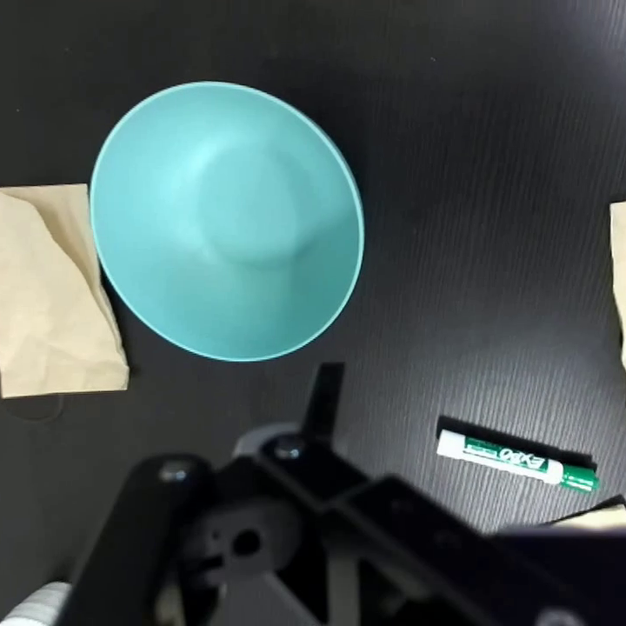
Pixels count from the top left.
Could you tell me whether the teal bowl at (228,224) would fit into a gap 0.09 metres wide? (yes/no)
No
